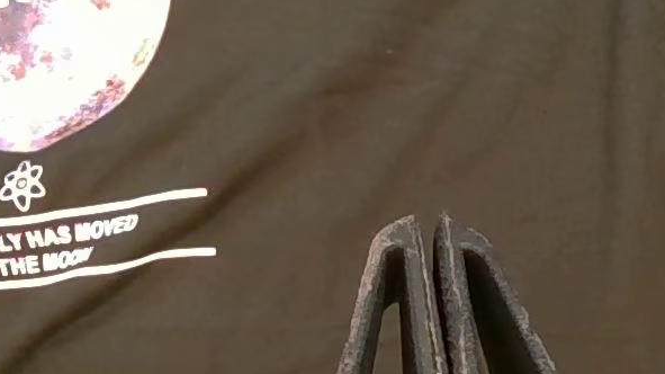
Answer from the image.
(1) What's the 3D distance the spot at (249, 124) to the spot at (221, 171)?
Solution: Approx. 2.0 cm
(2) What's the 3D distance the spot at (658, 368) to the spot at (529, 223)?
Solution: Approx. 6.0 cm
(3) What's the 3D distance the spot at (339, 118) to the spot at (134, 116)?
Solution: Approx. 8.1 cm
